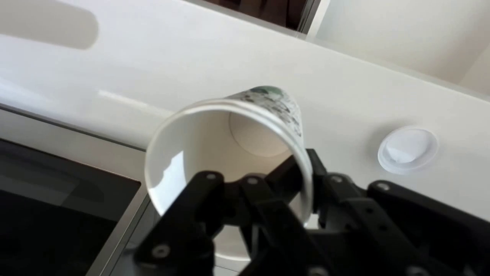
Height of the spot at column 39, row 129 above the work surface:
1 inch
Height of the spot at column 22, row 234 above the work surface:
8 inches
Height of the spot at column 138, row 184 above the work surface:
4 inches
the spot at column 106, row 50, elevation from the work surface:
0 inches
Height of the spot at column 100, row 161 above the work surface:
3 inches
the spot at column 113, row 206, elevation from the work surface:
6 inches
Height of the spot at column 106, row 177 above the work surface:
4 inches
